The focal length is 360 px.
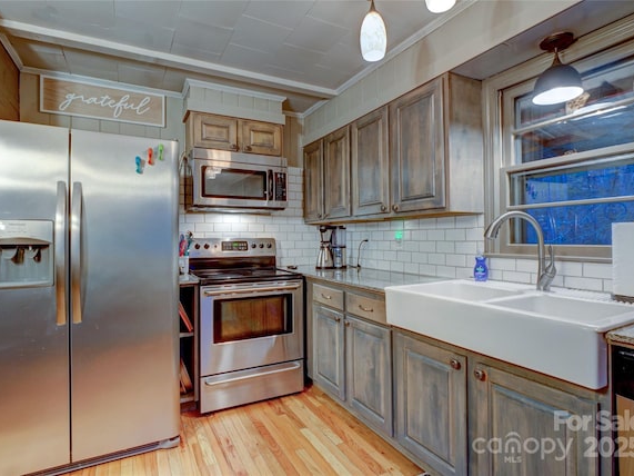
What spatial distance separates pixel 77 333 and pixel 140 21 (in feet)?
5.80

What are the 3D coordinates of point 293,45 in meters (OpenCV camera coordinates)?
(-0.15, -1.26, 2.38)

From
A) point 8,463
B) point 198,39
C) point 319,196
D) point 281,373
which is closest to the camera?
point 8,463

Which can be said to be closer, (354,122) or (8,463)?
(8,463)

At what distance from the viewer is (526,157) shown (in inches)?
80.5

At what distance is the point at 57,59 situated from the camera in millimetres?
2483

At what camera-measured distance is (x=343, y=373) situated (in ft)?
7.88

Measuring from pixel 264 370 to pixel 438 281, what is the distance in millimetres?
1405

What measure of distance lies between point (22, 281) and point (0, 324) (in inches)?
8.6

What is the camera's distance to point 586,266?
5.63 ft

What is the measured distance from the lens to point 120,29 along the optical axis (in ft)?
7.10

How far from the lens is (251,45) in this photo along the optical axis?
2.37 meters

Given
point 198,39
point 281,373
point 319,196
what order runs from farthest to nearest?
point 319,196, point 281,373, point 198,39

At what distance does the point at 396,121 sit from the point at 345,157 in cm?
61

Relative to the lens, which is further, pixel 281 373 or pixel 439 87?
pixel 281 373

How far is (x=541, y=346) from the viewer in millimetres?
1198

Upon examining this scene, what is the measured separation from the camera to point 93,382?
6.38 ft

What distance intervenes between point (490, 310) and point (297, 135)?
8.90 ft

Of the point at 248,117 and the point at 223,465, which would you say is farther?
the point at 248,117

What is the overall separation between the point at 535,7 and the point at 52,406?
2.98 meters

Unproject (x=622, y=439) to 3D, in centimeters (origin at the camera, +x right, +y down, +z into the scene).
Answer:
(87, 57, 105)

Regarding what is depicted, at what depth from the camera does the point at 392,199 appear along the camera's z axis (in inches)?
95.0

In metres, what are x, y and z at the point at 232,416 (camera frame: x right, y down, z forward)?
(-0.58, 1.22, 2.48)
